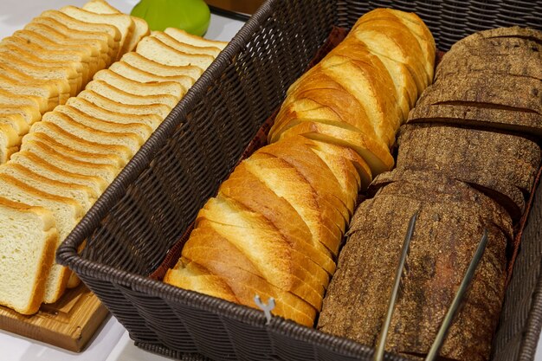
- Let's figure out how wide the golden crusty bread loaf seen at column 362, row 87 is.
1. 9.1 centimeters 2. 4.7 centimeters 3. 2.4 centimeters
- 1
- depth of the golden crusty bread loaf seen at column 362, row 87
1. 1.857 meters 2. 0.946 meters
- 2
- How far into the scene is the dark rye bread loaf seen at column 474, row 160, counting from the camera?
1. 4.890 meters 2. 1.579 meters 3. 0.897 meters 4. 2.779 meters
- 3
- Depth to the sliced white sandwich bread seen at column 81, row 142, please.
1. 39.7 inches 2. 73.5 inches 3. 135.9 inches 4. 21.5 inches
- 1
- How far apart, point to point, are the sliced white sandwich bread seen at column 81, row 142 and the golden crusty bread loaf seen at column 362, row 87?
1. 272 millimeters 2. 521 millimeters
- 1
